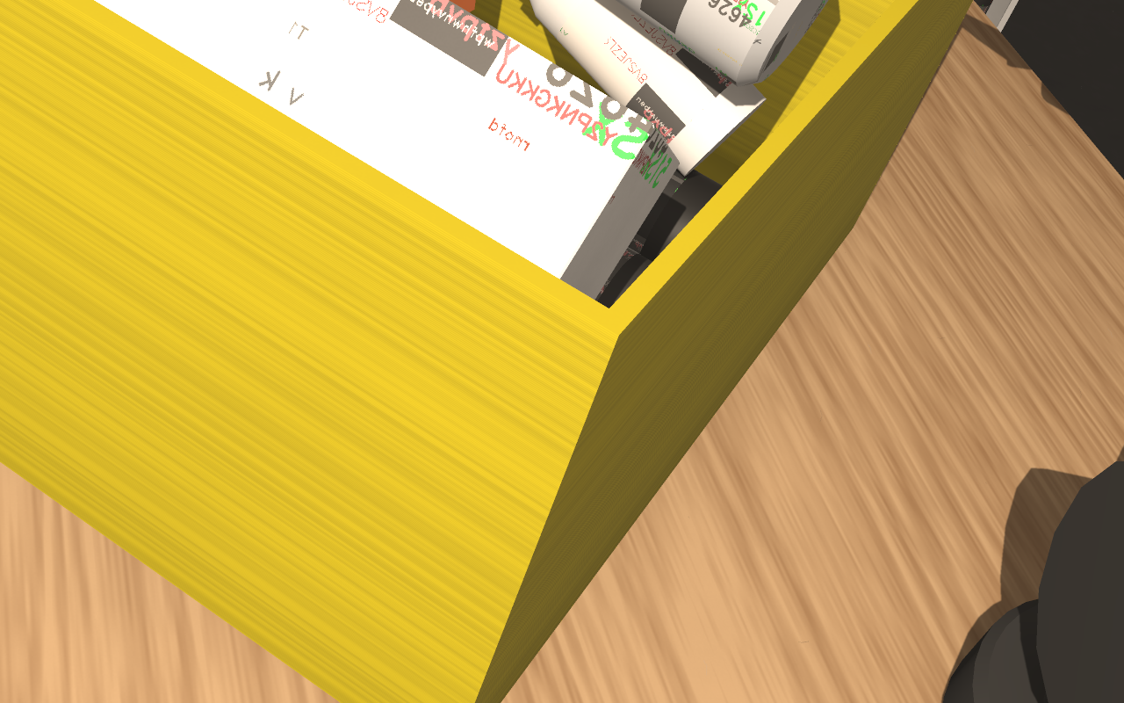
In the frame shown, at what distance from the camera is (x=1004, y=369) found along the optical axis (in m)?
0.679

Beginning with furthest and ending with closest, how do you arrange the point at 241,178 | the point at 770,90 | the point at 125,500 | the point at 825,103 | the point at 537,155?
the point at 770,90 > the point at 125,500 > the point at 537,155 > the point at 825,103 > the point at 241,178

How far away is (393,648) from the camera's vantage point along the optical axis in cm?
42.7

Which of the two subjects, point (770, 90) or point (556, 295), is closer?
point (556, 295)

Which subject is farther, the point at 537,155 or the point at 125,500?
the point at 125,500

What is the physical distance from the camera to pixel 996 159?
815mm

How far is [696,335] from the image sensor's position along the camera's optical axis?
41.5cm

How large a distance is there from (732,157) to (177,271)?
1.389 ft

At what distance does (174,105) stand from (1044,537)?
1.437ft

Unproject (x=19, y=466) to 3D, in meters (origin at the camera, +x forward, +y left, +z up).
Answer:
(0.492, 0.200, -0.042)

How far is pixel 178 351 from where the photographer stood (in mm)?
398

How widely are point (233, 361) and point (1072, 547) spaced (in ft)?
0.964

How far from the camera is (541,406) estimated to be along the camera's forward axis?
32.9cm

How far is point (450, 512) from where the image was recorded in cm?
37.2

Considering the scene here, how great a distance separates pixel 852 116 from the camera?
46.3cm

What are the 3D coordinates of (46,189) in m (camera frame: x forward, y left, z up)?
(0.387, 0.149, 0.047)

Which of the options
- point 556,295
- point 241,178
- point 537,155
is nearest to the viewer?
point 556,295

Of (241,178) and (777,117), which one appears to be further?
(777,117)

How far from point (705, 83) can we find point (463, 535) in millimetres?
282

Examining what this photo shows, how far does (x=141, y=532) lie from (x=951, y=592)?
33.0 centimetres

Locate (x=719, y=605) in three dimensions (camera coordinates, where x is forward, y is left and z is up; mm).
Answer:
(534, -63, -101)

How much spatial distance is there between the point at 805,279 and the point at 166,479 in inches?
12.92

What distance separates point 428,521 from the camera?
380mm
